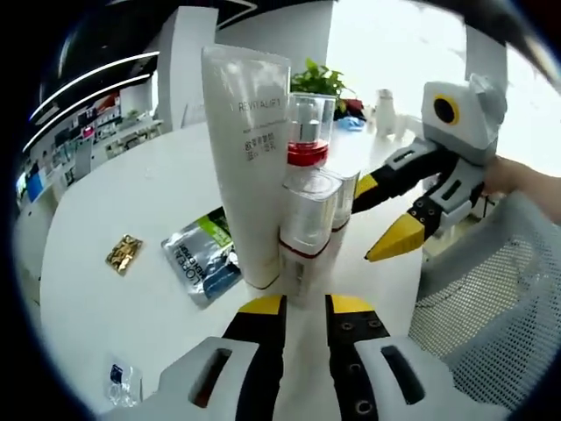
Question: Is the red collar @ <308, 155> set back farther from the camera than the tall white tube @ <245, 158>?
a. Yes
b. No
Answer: a. Yes

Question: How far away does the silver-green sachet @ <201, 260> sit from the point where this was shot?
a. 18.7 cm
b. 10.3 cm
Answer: a. 18.7 cm

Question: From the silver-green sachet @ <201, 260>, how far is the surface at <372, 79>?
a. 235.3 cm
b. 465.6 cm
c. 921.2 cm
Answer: a. 235.3 cm

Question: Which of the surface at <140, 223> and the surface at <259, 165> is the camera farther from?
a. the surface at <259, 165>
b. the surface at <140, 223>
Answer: b. the surface at <140, 223>

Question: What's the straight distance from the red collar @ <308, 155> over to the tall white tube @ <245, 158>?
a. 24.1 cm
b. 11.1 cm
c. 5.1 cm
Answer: c. 5.1 cm

